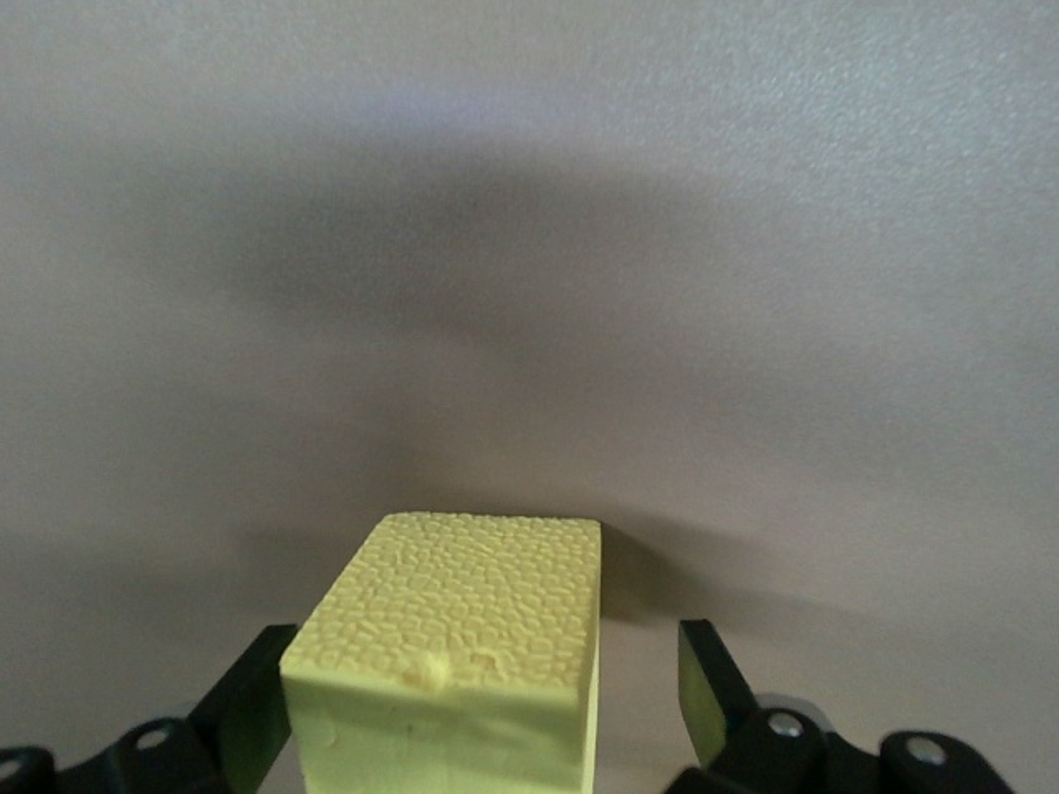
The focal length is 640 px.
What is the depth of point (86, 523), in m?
0.19
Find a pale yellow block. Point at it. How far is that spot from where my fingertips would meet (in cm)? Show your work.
Where the fingertips would meet: pixel (491, 632), depth ≈ 16.4 cm
Pale yellow block: pixel (442, 669), depth ≈ 11.7 cm
Ahead = object depth - fingertip depth = 11.7 - 16.4 = -4.7 cm
Right of the fingertips ≈ -0.6 cm
Down from the fingertips ≈ -1.0 cm
Distance = √(ahead² + right² + down²) = √((-4.7)² + (-0.6)² + (-1.0)²) = 4.8 cm
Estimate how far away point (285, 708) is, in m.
0.13
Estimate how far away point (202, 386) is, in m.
0.17
